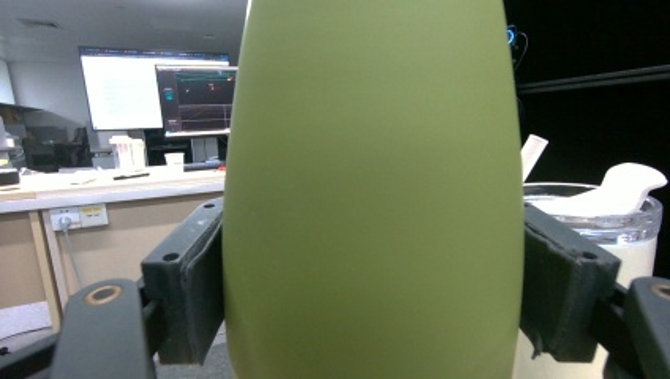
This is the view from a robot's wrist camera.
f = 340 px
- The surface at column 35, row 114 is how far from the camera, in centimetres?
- 385.1 cm
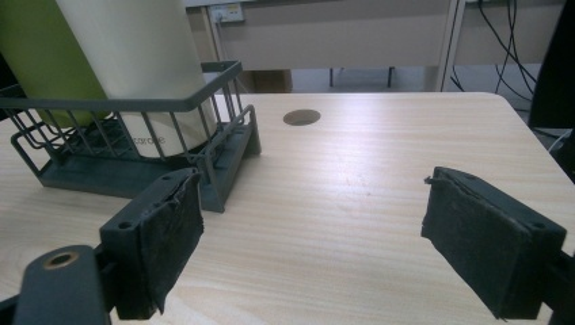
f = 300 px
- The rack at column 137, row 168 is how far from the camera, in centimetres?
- 29.0 cm
